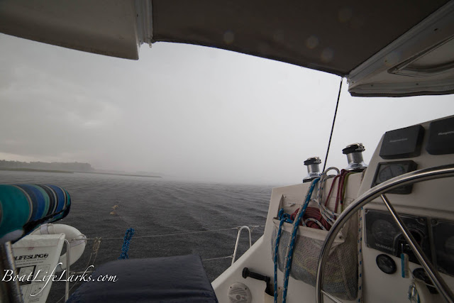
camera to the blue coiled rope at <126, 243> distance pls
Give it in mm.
2184 mm
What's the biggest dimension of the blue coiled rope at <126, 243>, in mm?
341 mm
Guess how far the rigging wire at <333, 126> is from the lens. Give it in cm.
199.3 cm
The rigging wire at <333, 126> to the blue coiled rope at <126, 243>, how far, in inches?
91.6 in
